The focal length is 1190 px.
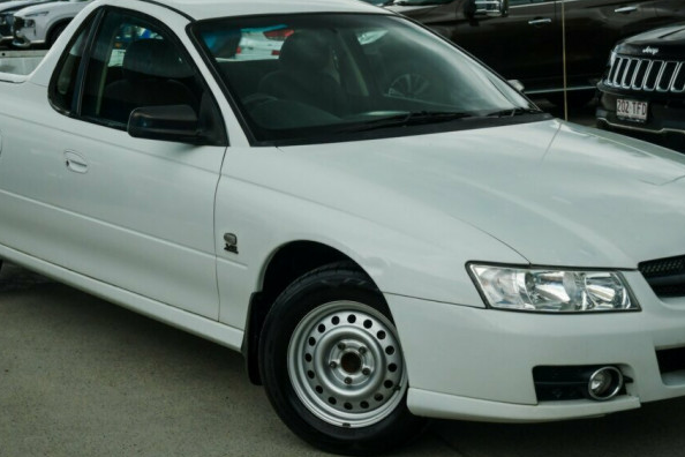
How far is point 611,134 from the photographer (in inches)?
205

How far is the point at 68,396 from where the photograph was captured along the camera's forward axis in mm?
4653

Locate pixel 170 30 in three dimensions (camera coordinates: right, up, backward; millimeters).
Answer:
(-708, 812, -4866)

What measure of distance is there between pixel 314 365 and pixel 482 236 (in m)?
0.79

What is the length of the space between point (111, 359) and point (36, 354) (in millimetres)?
350

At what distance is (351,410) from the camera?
4029 millimetres

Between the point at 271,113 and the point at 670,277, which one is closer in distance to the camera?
the point at 670,277

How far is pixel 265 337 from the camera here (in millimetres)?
4094

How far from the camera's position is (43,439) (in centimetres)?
419

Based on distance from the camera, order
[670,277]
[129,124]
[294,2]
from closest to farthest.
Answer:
[670,277] < [129,124] < [294,2]

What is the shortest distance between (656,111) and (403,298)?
5.03m

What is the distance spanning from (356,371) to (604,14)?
9538mm

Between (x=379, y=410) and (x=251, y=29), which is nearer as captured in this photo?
(x=379, y=410)

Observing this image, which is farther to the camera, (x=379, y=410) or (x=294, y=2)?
(x=294, y=2)

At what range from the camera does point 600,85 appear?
29.2 ft

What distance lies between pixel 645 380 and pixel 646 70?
5117mm

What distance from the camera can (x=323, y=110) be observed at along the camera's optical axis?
4.61 m

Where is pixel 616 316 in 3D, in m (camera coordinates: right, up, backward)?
(0.83, -0.27, -3.60)

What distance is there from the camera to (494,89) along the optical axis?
5.29 metres

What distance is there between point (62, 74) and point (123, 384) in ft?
4.88

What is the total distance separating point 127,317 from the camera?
5767 mm

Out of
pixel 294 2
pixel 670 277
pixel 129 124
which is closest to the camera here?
pixel 670 277

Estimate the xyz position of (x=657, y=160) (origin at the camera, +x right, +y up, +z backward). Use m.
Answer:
(1.22, 0.26, -4.59)
